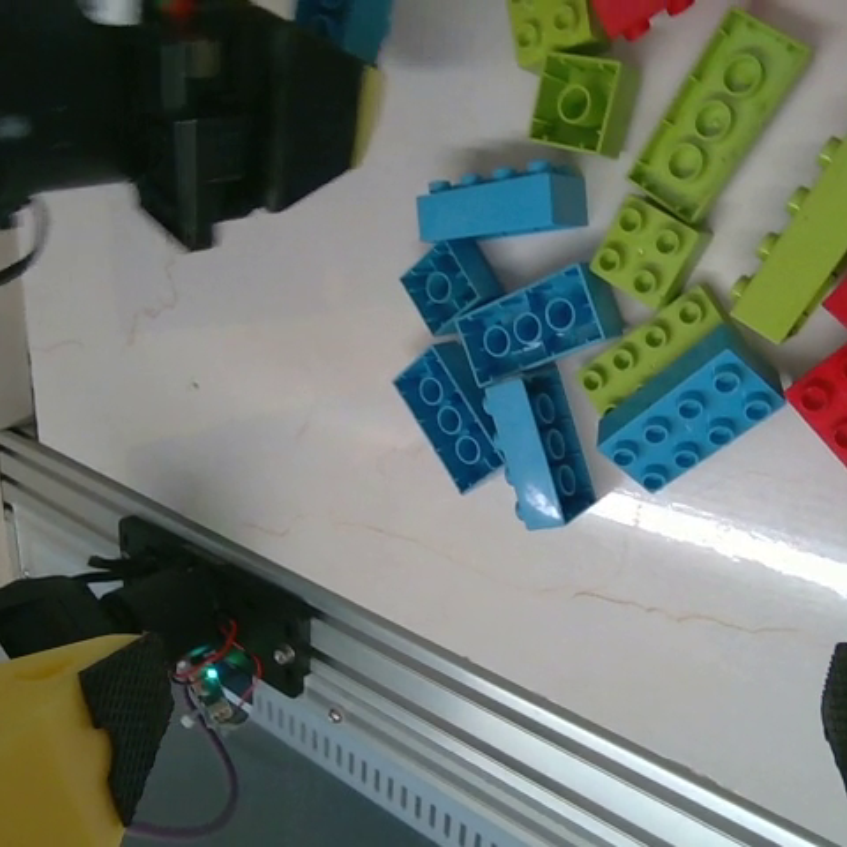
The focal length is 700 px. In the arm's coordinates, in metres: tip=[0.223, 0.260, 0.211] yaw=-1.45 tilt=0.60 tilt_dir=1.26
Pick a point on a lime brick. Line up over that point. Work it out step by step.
Lime brick: at (653, 344)
Going straight down, the gripper lands at: (769, 422)
Error right in the picture ≈ -0.047 m
Error up in the picture ≈ 0.023 m
Picture right, in the arm's axes = (cos(yaw), sin(yaw)) = (cos(-1.45), sin(-1.45)) = (0.121, -0.993)
Picture up, in the arm's axes = (-sin(yaw), cos(yaw)) = (0.993, 0.121)
Move = error right × picture right + error up × picture up = -0.047 × (0.121, -0.993) + 0.023 × (0.993, 0.121) = (0.017, 0.049) m
New position = tip + move = (0.223, 0.260) + (0.017, 0.049) = (0.240, 0.309) m
Distance to move = √(0.017² + 0.049²) = 0.052 m
Lined up before the move (within 0.02 m)? 0.052 ≥ 0.02, so no
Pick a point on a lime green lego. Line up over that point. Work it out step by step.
Lime green lego: at (750, 66)
Going straight down, the gripper lands at: (769, 422)
Error right in the picture ≈ -0.018 m
Error up in the picture ≈ 0.119 m
Picture right, in the arm's axes = (cos(yaw), sin(yaw)) = (cos(-1.45), sin(-1.45)) = (0.121, -0.993)
Picture up, in the arm's axes = (-sin(yaw), cos(yaw)) = (0.993, 0.121)
Move = error right × picture right + error up × picture up = -0.018 × (0.121, -0.993) + 0.119 × (0.993, 0.121) = (0.116, 0.032) m
New position = tip + move = (0.223, 0.260) + (0.116, 0.032) = (0.339, 0.292) m
Distance to move = √(0.116² + 0.032²) = 0.120 m
Lined up before the move (within 0.02 m)? 0.120 ≥ 0.02, so no
